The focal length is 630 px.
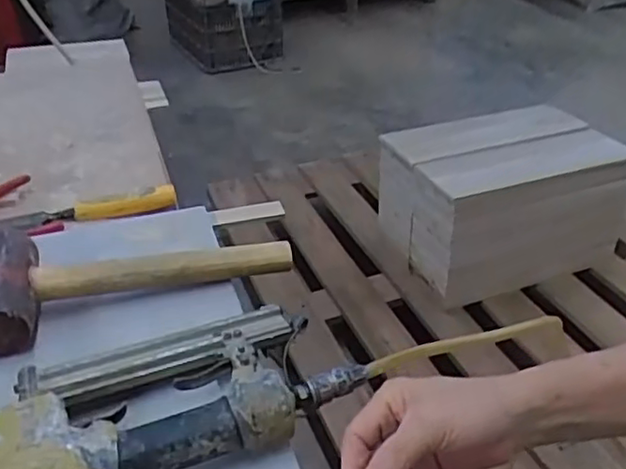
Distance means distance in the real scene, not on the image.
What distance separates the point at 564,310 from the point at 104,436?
1.252m

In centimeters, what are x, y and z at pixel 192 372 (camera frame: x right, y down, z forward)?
(-9.3, 10.7, 48.7)

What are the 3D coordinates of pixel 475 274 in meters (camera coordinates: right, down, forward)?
(0.341, 0.084, 1.318)

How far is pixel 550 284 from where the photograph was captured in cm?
143.8

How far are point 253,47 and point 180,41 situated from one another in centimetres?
32.1

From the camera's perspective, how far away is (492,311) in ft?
4.590

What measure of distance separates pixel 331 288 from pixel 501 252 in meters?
0.369

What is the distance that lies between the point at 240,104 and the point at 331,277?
4.529 feet

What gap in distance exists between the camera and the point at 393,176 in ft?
4.419

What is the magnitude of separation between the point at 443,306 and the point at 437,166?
294 mm

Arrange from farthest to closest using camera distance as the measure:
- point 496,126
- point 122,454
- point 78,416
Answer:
point 496,126
point 78,416
point 122,454

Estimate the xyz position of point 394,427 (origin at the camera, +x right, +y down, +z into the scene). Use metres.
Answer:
(0.052, 0.123, 0.402)

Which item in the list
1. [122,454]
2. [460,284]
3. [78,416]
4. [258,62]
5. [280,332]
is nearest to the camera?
[122,454]

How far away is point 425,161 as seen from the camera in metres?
1.320

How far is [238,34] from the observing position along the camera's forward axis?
2757 mm

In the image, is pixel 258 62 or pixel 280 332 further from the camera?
pixel 258 62

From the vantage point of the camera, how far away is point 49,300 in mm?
547

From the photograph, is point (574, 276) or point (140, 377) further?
point (574, 276)

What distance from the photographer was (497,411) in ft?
1.275

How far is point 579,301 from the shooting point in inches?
56.99

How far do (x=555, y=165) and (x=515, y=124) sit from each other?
17.7 centimetres

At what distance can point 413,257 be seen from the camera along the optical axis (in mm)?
1419

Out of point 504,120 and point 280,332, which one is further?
point 504,120
